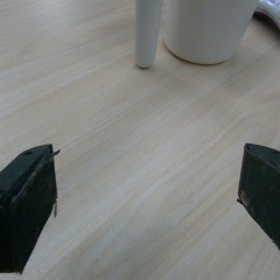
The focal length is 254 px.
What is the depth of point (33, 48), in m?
0.23
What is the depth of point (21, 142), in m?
0.17
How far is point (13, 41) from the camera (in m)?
0.24
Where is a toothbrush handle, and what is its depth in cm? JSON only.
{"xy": [146, 35], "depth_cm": 19.4}
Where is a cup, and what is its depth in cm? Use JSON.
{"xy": [207, 29], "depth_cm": 20.1}
